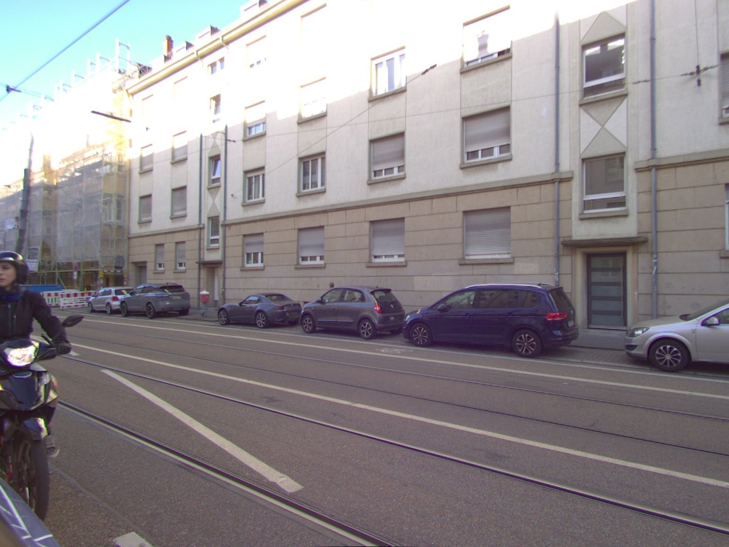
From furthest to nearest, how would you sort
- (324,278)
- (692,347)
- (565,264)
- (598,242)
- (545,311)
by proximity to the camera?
(324,278)
(565,264)
(598,242)
(545,311)
(692,347)

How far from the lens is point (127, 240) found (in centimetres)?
3135

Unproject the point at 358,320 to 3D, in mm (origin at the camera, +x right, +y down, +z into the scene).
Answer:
(-170, 1358, 13589)

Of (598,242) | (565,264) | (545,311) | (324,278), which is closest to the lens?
(545,311)

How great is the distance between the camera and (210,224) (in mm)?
25591

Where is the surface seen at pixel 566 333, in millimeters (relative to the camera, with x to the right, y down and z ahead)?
(4447, 1294, 9988)

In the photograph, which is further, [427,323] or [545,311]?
[427,323]

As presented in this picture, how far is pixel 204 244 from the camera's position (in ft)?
84.0

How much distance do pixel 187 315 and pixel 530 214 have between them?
53.5ft

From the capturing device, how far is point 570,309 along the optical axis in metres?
10.1

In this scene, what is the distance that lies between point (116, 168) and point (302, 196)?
17.5 meters

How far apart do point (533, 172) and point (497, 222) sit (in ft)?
6.18

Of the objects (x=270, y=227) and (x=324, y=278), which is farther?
(x=270, y=227)

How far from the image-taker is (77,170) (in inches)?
1276

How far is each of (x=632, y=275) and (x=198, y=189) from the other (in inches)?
876

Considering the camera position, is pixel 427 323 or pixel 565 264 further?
pixel 565 264

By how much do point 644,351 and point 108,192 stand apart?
33304 mm

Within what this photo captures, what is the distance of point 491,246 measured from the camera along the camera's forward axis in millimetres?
15172

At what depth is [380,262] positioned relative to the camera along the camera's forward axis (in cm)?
1808

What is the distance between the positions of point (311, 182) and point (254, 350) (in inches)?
461

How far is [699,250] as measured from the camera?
37.8ft

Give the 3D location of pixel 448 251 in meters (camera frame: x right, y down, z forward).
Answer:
(2.96, -0.74, 15.95)

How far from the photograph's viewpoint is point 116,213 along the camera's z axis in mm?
30562
